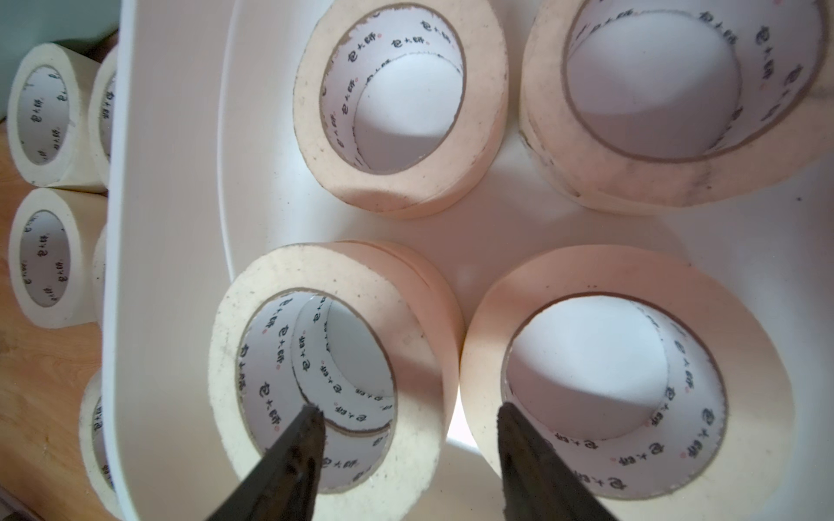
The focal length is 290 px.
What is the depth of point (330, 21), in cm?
13.6
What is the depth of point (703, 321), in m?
0.092
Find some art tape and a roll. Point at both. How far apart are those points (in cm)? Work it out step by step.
Art tape: at (713, 436), depth ≈ 9.1 cm
Roll: at (456, 31), depth ≈ 12.0 cm
Difference in the image plane ≈ 15.8 cm
Depth difference = 12.0 - 9.1 = 2.9 cm
Straight-line distance = √(difference in the image plane² + depth difference²) = √(15.8² + 2.9²) = 16.1 cm
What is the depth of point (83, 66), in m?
0.207
